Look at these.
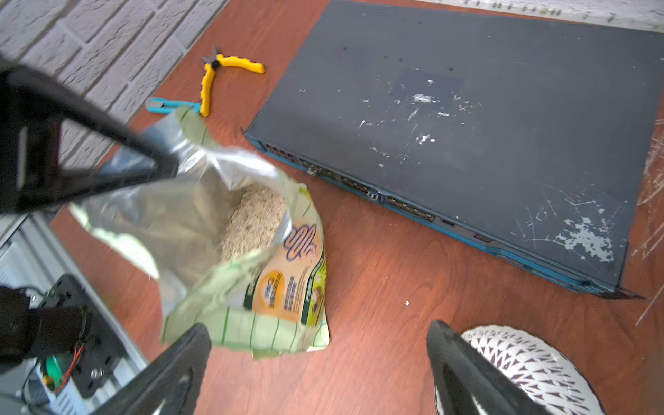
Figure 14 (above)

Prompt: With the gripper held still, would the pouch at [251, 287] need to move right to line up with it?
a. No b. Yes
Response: b

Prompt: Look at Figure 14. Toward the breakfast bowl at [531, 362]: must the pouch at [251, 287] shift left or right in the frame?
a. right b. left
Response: a

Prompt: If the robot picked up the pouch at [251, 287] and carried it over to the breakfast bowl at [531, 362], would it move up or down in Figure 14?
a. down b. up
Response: a

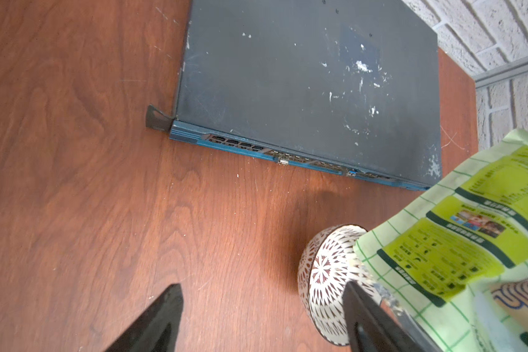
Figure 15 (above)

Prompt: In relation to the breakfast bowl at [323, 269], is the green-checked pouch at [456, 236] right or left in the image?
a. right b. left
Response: a

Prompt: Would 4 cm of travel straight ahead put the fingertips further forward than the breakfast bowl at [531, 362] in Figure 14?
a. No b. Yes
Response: a

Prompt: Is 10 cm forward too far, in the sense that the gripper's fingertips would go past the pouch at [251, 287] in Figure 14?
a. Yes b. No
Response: a

